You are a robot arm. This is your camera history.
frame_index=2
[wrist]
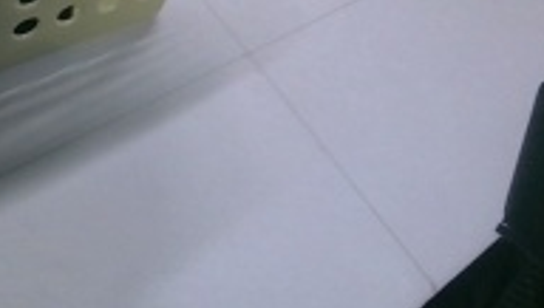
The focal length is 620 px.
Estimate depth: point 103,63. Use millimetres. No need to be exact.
208 mm
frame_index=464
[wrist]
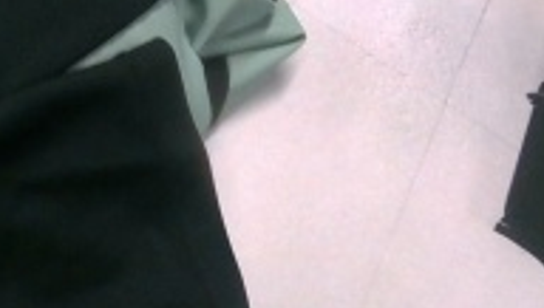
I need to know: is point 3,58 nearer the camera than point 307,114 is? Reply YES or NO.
YES
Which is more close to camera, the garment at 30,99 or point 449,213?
The garment at 30,99
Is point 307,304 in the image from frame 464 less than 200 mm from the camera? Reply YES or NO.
NO
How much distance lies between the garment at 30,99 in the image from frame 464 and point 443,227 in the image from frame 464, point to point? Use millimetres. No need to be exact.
197 mm
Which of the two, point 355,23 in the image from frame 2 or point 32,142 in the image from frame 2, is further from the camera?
Point 355,23 in the image from frame 2
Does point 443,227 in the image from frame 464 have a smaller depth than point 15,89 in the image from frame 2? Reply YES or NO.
NO
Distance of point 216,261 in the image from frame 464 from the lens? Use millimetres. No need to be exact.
175 mm
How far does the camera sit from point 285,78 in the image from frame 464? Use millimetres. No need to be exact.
294 mm
